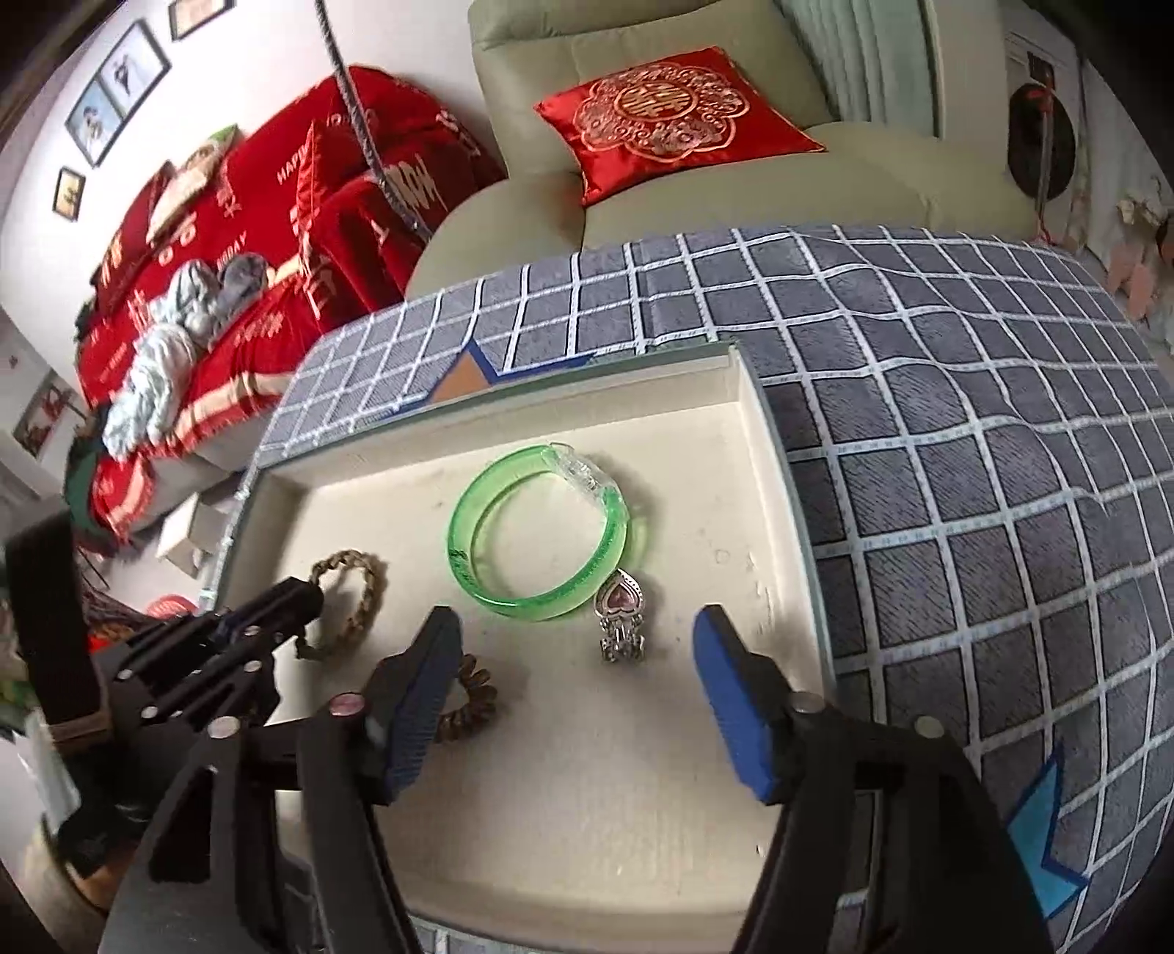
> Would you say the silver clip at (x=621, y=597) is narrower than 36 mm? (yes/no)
Yes.
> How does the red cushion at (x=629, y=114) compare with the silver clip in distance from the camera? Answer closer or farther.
Farther.
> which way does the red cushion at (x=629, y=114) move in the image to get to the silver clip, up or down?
Down.
